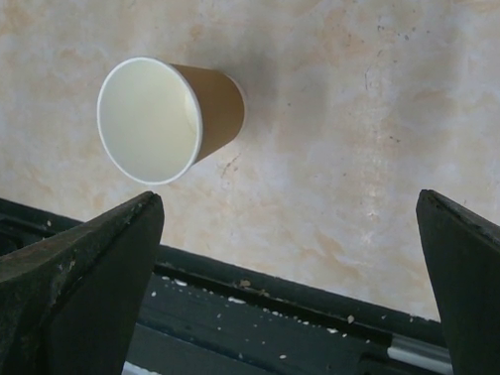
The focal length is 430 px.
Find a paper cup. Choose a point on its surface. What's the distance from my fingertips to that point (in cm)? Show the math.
Where the fingertips would meet: at (289, 199), depth: about 14.9 cm
Paper cup: at (170, 107), depth: about 36.7 cm
Ahead = object depth - fingertip depth = 36.7 - 14.9 = 21.8 cm
Right of the fingertips: about -10.8 cm
Down from the fingertips: about -4.8 cm
Straight-line distance = sqrt(ahead^2 + right^2 + down^2) = sqrt(21.8^2 + (-10.8)^2 + (-4.8)^2) = 24.8 cm
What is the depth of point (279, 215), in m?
0.37
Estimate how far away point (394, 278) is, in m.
0.34
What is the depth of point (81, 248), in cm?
9.4
